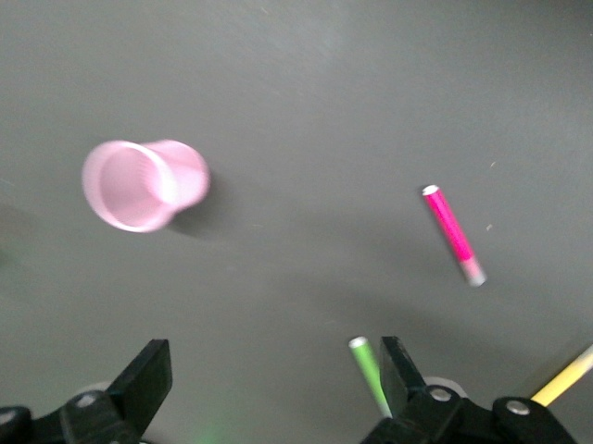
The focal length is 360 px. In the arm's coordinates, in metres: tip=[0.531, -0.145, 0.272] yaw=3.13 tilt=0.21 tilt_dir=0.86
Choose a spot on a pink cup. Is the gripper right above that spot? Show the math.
Pink cup: at (136, 185)
Where the gripper would land: (322, 220)
Gap right in the image ≈ -0.216 m
Gap up in the image ≈ 0.047 m
Image right, in the arm's axes = (cos(yaw), sin(yaw)) = (cos(3.13), sin(3.13)) = (-1.000, 0.012)
Image up, in the arm's axes = (-sin(yaw), cos(yaw)) = (-0.012, -1.000)
Move = gap right · image right + gap up · image up = -0.216 · (-1.000, 0.012) + 0.047 · (-0.012, -1.000) = (0.215, -0.050) m
New position = tip + move = (0.531, -0.145) + (0.215, -0.050) = (0.746, -0.195) m
Distance to move = √(0.215² + (-0.050)²) = 0.221 m
Lined up (within 0.02 m)? 0.221 ≥ 0.02, so no
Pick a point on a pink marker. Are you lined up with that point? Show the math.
Pink marker: at (433, 194)
Where the gripper would land: (322, 220)
Gap right in the image ≈ 0.124 m
Gap up in the image ≈ 0.033 m
Image right, in the arm's axes = (cos(yaw), sin(yaw)) = (cos(3.13), sin(3.13)) = (-1.000, 0.012)
Image up, in the arm's axes = (-sin(yaw), cos(yaw)) = (-0.012, -1.000)
Move = gap right · image right + gap up · image up = 0.124 · (-1.000, 0.012) + 0.033 · (-0.012, -1.000) = (-0.124, -0.032) m
New position = tip + move = (0.531, -0.145) + (-0.124, -0.032) = (0.407, -0.177) m
Distance to move = √((-0.124)² + (-0.032)²) = 0.128 m
Lined up (within 0.02 m)? 0.128 ≥ 0.02, so no
